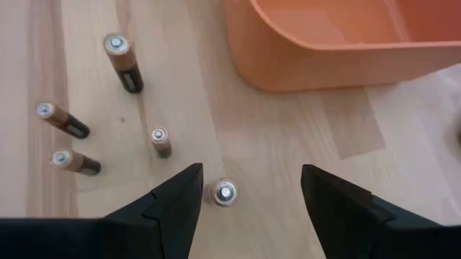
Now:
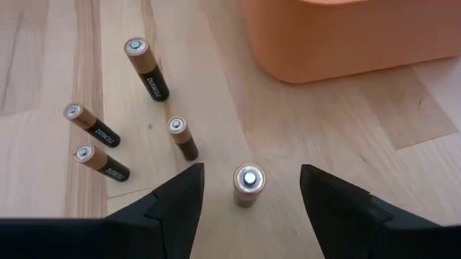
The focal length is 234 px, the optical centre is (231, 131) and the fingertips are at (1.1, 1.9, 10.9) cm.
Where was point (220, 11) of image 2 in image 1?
out of view
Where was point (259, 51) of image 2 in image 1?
[240, 60]
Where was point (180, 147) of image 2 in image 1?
[157, 149]
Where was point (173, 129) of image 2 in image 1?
[156, 138]
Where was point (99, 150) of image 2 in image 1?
[75, 153]
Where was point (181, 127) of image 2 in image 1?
[163, 137]
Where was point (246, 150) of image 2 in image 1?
[217, 150]
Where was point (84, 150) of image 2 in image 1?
[62, 156]
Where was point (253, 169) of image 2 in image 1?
[228, 184]
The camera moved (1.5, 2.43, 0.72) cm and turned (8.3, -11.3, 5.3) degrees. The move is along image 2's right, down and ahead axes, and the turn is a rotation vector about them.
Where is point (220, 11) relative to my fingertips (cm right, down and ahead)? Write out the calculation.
Match in image 1: out of view, so can't triangulate
Depth by eye ≈ 20.6 cm
Right of the camera = (x - centre x) * depth / focal length = (220 - 231) * 20.6 / 234 = -1.0 cm
Down from the camera = (y - centre y) * depth / focal length = (11 - 131) * 20.6 / 234 = -10.6 cm
From the fingertips = (right, down, depth) - fingertips = (-1.0, -10.6, 20.6) - (1.1, 1.9, 10.9) = (-2.1, -12.5, 9.7) cm
Between the fingers? no
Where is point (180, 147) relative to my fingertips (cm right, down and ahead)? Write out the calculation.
Match in image 1: (157, 149)
Lens distortion: small
With the camera's turn undone = (157, 149) rotated by (-8.3, 11.3, -5.3) degrees = (208, 187)
Shift in y = 187 - 147 = 40 px
Pixels from centre = 187 - 131 = 56 px
Depth = (focal length * move down - pixels from centre * move ahead) / shift = (234 * 2.43 - 56 * 0.72) / 40 = (568.62 - 40.32) / 40 = 528.3 / 40 = 13.2 cm
Right of the camera = (x - centre x) * depth / focal length = (180 - 231) * 13.2 / 234 = -2.9 cm
Down from the camera = (y - centre y) * depth / focal length = (147 - 131) * 13.2 / 234 = 0.9 cm
From the fingertips = (right, down, depth) - fingertips = (-2.9, 0.9, 13.2) - (1.1, 1.9, 10.9) = (-4.0, -1.0, 2.3) cm
Between the fingers? no
